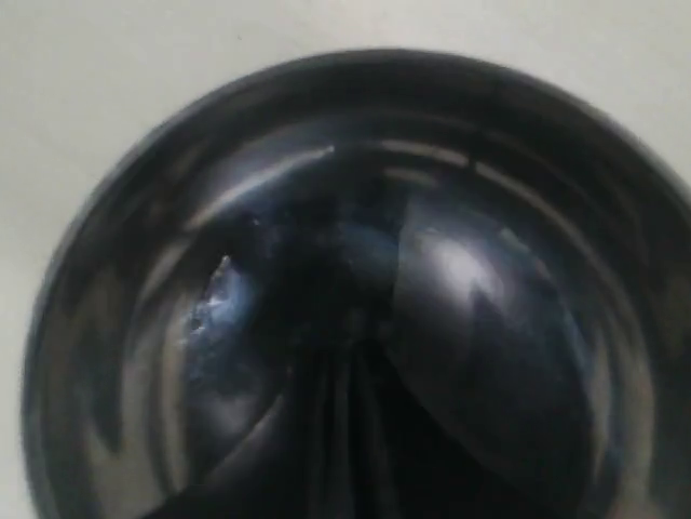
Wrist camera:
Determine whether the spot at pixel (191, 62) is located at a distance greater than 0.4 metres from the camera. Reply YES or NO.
NO.
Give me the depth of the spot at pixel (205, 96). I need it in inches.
Approx. 7.5 inches.
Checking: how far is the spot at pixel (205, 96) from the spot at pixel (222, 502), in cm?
Approx. 15.6 centimetres.
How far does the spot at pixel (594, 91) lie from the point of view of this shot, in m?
Approx. 0.178 metres.
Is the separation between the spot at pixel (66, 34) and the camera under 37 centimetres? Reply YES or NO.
YES.
